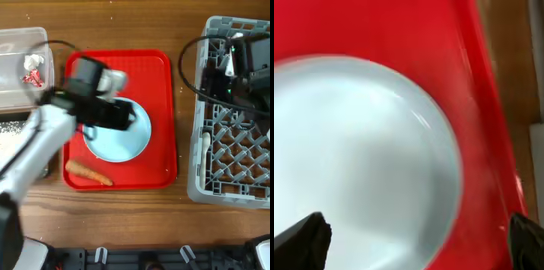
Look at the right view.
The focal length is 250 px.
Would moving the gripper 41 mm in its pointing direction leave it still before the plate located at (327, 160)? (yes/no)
Yes
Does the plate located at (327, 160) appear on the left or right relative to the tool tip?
left
